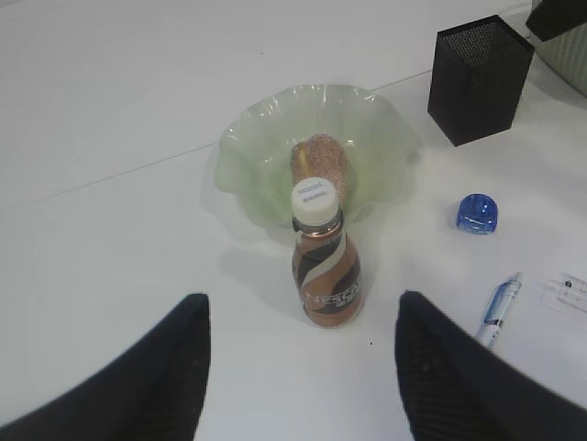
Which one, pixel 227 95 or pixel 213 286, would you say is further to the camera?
pixel 227 95

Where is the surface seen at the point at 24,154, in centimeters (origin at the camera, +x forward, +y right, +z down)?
(63.2, -37.5, -7.1)

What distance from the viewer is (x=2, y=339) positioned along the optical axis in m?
0.457

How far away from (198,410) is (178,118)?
1.870ft

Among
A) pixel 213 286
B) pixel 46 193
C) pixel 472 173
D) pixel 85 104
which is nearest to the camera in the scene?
pixel 213 286

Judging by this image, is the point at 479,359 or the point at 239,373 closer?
the point at 479,359

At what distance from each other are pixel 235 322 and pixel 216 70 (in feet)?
1.367

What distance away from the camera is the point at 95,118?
2.166 feet

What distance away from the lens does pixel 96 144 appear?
0.623 m

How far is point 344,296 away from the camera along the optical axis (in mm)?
366

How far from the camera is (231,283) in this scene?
1.498 feet

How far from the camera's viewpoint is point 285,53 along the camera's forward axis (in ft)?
2.276

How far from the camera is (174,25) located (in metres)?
0.791

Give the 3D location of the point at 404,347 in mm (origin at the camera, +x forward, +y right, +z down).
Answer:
(111, 27, 35)

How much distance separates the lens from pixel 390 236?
1.523 ft

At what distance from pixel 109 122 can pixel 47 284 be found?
0.847 ft

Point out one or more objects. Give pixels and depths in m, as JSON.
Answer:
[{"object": "bottle", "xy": [326, 266], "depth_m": 0.337}]

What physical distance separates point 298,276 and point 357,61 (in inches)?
16.09
